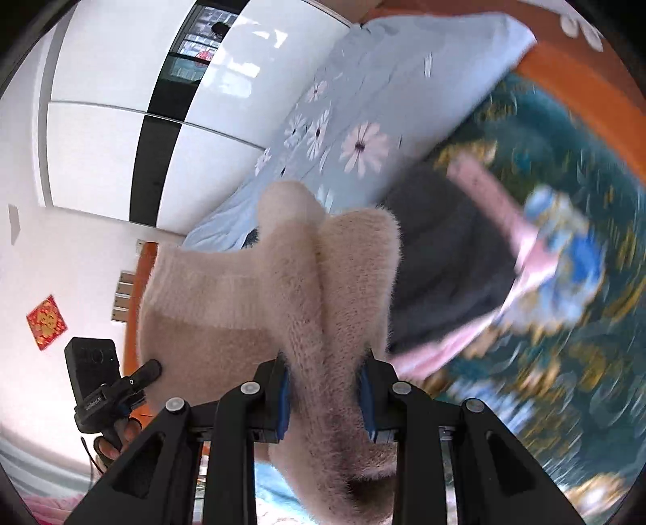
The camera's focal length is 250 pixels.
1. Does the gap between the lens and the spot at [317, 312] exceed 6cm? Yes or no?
Yes.
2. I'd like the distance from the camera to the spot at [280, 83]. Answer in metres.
Approx. 1.070m.
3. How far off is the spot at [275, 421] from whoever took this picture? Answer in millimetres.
Approx. 65mm.
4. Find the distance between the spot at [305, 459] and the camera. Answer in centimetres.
Approx. 9.1cm.
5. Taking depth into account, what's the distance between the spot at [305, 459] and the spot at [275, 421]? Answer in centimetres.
Approx. 5.0cm.
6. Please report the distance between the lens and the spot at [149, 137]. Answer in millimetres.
Approx. 1131mm.
